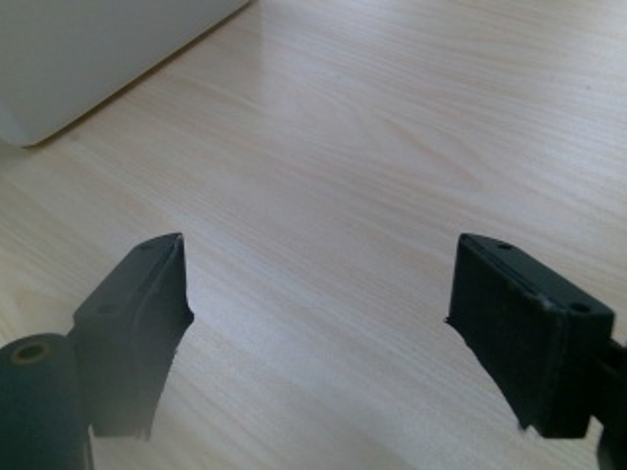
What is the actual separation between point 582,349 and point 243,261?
14.0 centimetres

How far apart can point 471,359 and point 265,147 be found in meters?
0.144

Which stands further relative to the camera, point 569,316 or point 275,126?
point 275,126

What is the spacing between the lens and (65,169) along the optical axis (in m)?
0.219

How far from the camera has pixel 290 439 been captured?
0.149 meters

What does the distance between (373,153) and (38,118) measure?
18.0 centimetres

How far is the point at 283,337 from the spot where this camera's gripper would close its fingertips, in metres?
0.068

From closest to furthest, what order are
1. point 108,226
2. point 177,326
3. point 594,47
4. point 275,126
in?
point 177,326
point 108,226
point 275,126
point 594,47

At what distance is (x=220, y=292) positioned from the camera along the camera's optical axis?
0.181m

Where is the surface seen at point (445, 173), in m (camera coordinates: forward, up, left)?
(0.223, 0.032, -0.067)

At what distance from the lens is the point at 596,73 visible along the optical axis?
0.897 feet

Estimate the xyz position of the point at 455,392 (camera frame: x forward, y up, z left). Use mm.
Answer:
(161, -58, -52)

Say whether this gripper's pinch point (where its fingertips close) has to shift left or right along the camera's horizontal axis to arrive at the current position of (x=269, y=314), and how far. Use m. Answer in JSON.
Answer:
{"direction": "left", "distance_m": 0.019}

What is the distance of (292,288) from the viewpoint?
0.183 metres

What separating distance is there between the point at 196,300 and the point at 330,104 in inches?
5.60

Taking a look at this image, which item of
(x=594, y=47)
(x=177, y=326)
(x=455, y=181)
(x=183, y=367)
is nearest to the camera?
(x=177, y=326)

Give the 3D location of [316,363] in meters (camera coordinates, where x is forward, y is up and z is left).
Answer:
(0.165, -0.049, -0.001)

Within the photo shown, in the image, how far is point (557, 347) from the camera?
7.2 centimetres

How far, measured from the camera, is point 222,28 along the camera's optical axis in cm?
30.0

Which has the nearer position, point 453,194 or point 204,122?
point 453,194

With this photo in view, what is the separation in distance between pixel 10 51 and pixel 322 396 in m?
0.209

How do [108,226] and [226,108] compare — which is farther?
[226,108]

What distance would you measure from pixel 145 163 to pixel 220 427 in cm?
14.2

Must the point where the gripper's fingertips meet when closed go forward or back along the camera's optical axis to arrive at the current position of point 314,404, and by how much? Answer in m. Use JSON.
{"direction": "forward", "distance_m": 0.043}

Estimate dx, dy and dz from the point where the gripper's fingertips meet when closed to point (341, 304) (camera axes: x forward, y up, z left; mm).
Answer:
(67, -23, -11)

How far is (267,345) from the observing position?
0.552ft

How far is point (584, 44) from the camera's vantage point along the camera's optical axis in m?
0.291
